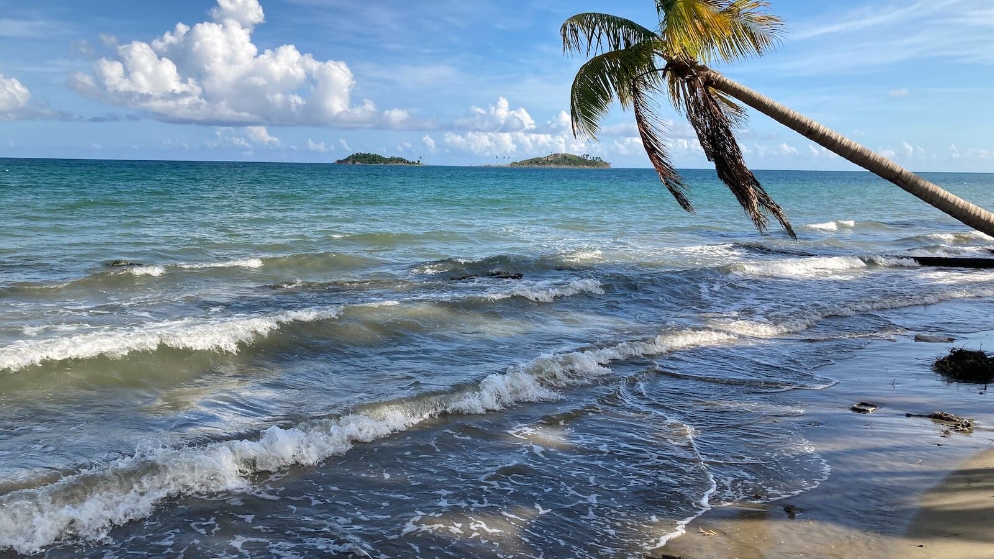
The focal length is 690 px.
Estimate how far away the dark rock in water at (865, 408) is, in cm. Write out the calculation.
Endpoints: (849, 407), (878, 407)
True size ≈ 32.5 cm
Apparent size = 878 - 849 = 29 px
Depth = focal length * true size / apparent size = 690 * 32.5 / 29 = 773.3 cm
